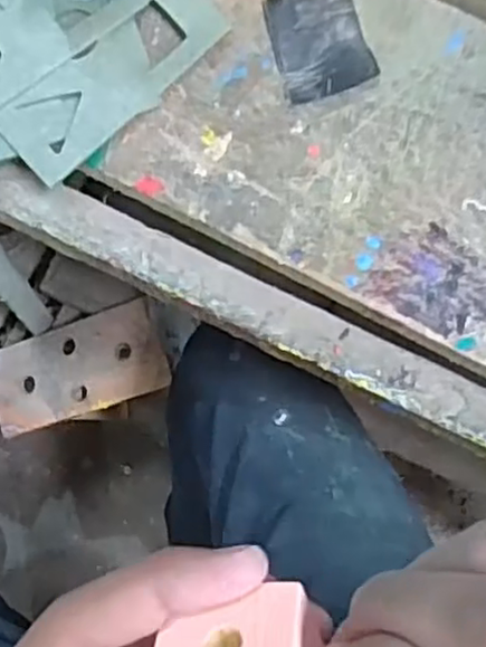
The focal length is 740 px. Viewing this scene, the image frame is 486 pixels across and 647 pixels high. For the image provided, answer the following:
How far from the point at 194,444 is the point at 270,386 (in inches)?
3.08

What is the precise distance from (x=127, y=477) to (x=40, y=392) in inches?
12.63

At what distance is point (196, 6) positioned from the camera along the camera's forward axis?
1.527 feet

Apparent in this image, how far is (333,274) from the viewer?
43.4 centimetres

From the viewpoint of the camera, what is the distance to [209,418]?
54.7cm

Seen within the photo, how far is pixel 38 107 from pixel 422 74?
8.56 inches

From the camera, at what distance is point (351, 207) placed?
0.444 metres

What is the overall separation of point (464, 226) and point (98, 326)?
399 millimetres

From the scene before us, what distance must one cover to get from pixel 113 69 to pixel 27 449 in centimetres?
67.2

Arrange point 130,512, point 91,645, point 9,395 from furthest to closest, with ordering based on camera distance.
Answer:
point 130,512
point 9,395
point 91,645

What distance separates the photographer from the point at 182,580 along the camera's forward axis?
0.146 metres

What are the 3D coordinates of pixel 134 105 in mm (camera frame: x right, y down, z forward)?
(-64, -122, 451)

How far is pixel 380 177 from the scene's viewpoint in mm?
449

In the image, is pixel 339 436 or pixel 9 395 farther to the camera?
pixel 9 395

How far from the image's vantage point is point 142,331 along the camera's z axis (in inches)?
28.42

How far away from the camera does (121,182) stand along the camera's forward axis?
17.63 inches

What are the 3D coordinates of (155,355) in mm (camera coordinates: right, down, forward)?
(-84, 32, 713)

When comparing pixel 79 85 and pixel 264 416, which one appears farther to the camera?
pixel 264 416

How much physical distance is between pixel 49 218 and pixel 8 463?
2.040 ft

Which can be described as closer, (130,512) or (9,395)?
(9,395)

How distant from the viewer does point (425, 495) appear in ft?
3.337

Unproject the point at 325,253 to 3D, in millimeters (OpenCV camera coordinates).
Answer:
(44, -36, 436)

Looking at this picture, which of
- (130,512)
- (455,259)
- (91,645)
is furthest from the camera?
(130,512)
